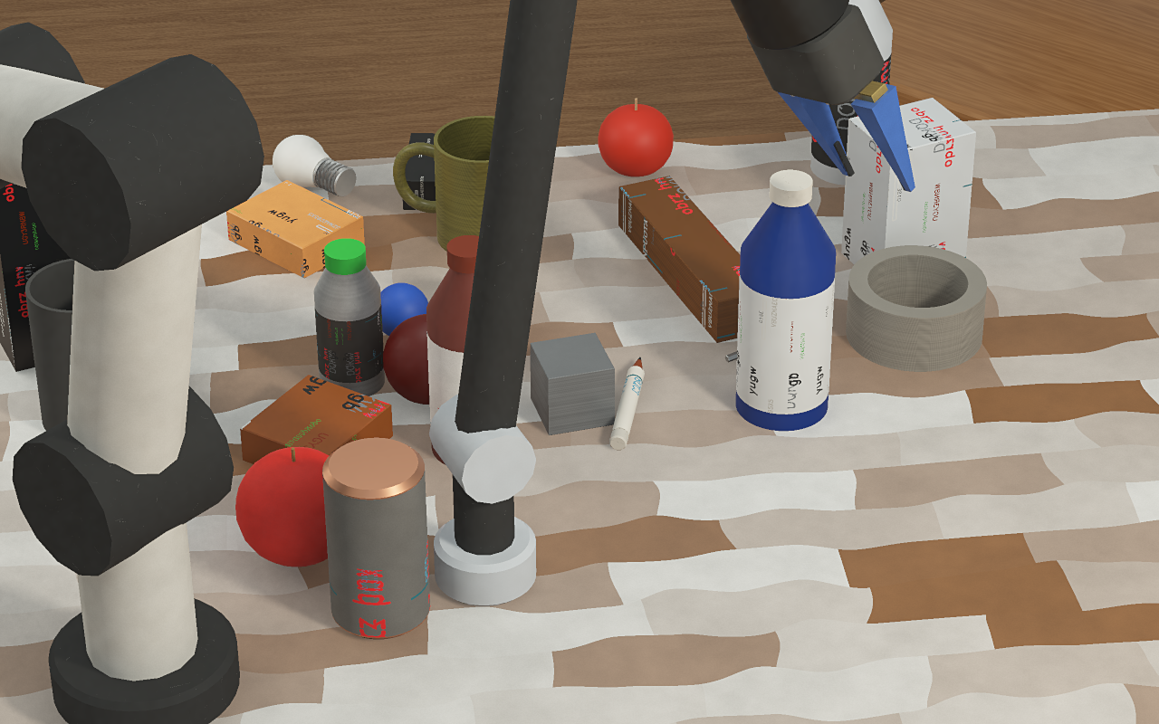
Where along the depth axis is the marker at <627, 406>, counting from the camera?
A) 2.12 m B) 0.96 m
A

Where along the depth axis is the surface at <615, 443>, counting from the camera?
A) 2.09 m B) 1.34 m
A

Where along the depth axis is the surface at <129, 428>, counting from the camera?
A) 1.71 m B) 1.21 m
A

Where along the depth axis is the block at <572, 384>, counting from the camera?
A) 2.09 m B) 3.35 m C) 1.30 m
A

